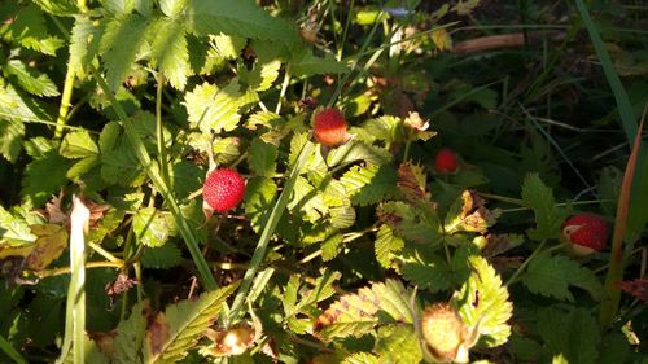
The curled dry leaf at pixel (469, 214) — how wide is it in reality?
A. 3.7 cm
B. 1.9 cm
B
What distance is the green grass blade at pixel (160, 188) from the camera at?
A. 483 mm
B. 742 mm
A
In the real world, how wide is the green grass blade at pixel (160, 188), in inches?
0.2 in.
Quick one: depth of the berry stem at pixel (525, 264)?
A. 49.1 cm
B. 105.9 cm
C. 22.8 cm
A
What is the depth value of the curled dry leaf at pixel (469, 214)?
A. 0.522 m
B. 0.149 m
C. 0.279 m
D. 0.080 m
A
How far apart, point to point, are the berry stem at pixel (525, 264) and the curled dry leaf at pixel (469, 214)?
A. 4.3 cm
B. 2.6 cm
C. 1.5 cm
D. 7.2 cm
A
